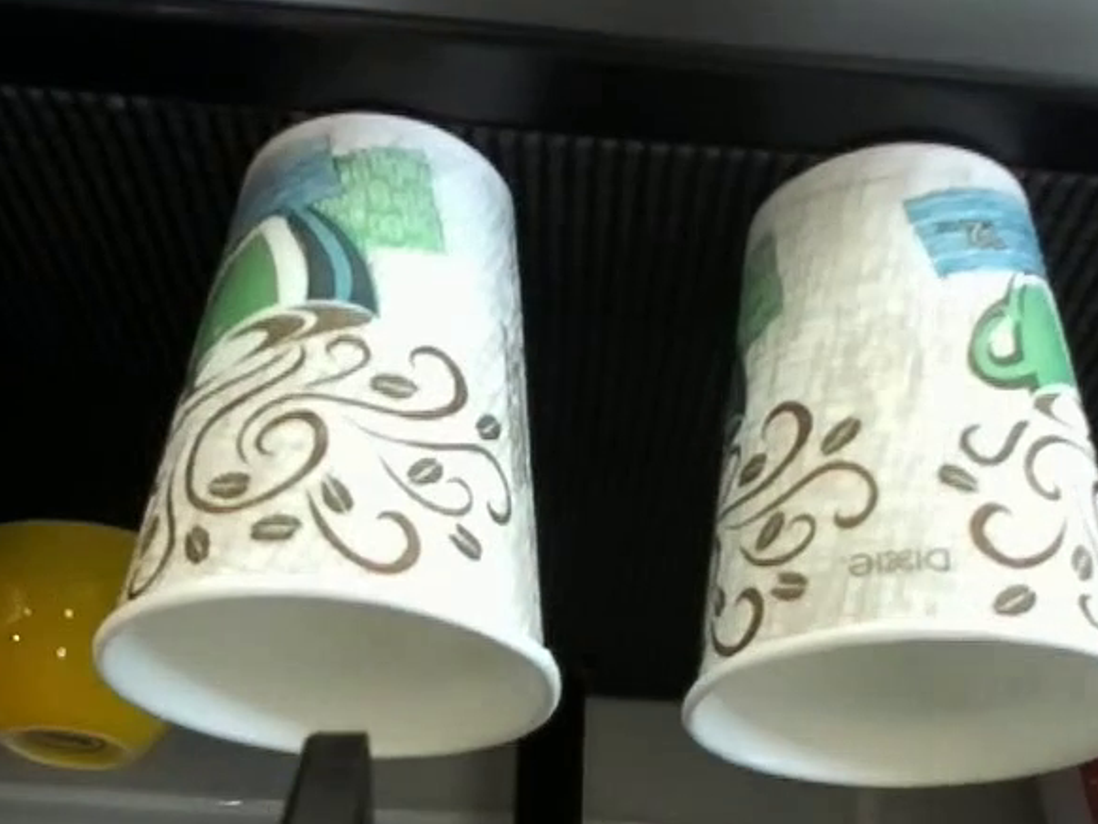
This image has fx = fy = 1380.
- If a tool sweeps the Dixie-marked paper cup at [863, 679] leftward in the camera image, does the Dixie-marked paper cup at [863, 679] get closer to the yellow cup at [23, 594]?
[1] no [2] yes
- [2] yes
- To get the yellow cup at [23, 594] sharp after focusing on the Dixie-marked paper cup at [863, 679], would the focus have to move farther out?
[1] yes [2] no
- [1] yes
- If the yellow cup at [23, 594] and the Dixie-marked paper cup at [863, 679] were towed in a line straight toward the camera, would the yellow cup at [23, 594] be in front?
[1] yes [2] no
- [2] no
